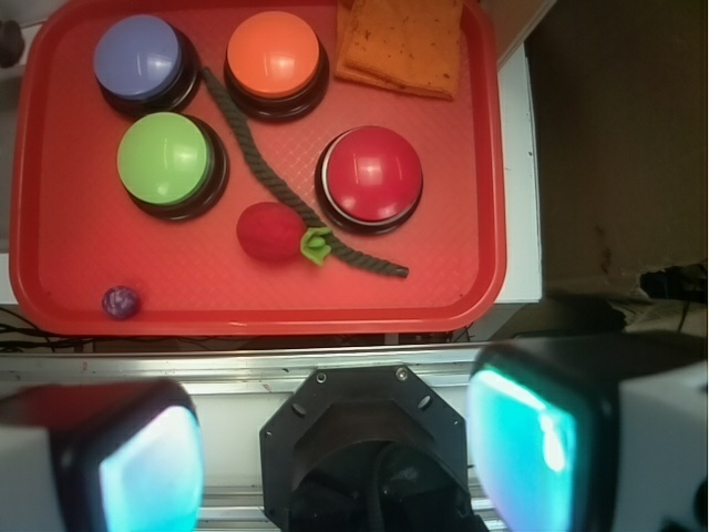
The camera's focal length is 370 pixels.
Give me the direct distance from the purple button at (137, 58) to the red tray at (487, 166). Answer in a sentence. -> A string stretched from the purple button to the red tray would measure 0.292 meters.
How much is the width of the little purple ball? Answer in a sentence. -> The real width of the little purple ball is roughly 0.027 meters.
